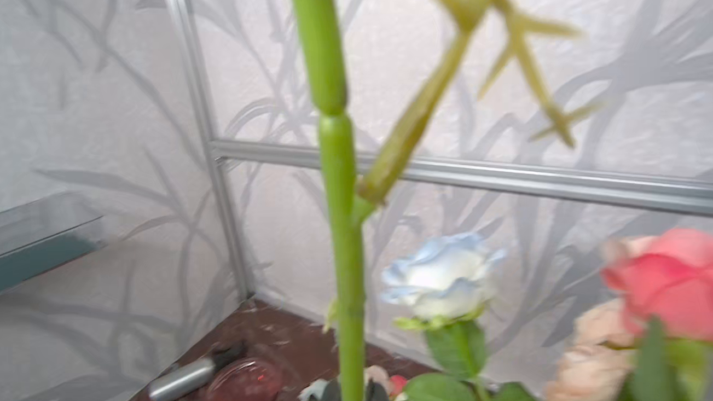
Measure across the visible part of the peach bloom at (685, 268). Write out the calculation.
Actual size ~ 5.6 cm
Edge pixels: (678, 336), (690, 229)
Size in pixels = sqrt((690 - 678)**2 + (336 - 229)**2) = 108 px
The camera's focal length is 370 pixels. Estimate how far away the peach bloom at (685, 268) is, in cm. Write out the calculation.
Depth = focal length * actual size / size in pixels = 370 * 5.6 / 108 = 19.2 cm
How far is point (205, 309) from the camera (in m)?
0.944
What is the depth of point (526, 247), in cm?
58.8
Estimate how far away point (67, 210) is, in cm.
66.9
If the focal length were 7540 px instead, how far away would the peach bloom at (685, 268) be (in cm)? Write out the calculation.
Depth = focal length * actual size / size in pixels = 7540 * 5.6 / 108 = 391.0 cm
